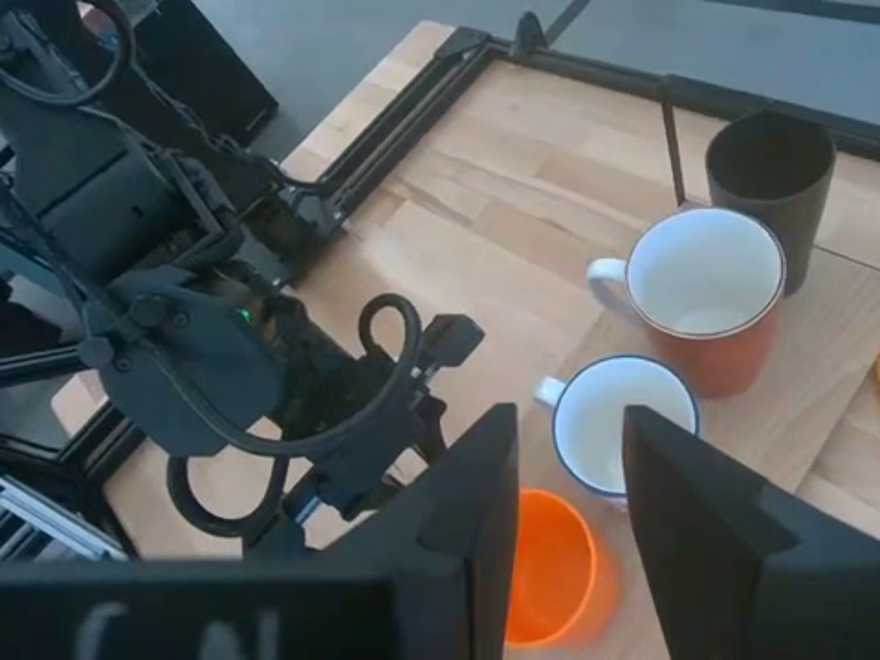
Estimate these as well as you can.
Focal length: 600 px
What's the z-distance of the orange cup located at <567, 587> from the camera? I'd estimate 402 mm.
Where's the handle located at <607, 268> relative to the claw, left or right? The handle located at <607, 268>? right.
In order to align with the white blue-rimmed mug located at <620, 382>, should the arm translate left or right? That's right.
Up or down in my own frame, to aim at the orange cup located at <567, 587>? Down, toward the orange cup located at <567, 587>.
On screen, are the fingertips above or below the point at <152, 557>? The fingertips appear above the point at <152, 557> in the picture.
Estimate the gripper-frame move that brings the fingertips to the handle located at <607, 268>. The fingertips will meet the handle located at <607, 268> after a gripper-frame move of 45 mm right, 50 mm down and 302 mm forward.
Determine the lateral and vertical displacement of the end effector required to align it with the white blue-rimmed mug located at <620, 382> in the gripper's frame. Aligning the claw with the white blue-rimmed mug located at <620, 382> in the gripper frame takes 46 mm right and 101 mm down.
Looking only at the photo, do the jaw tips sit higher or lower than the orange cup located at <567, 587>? In the photo, the jaw tips appear higher than the orange cup located at <567, 587>.
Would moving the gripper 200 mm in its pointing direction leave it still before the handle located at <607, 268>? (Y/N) Y
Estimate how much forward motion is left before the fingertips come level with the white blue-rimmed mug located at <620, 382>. The white blue-rimmed mug located at <620, 382> is 229 mm ahead.
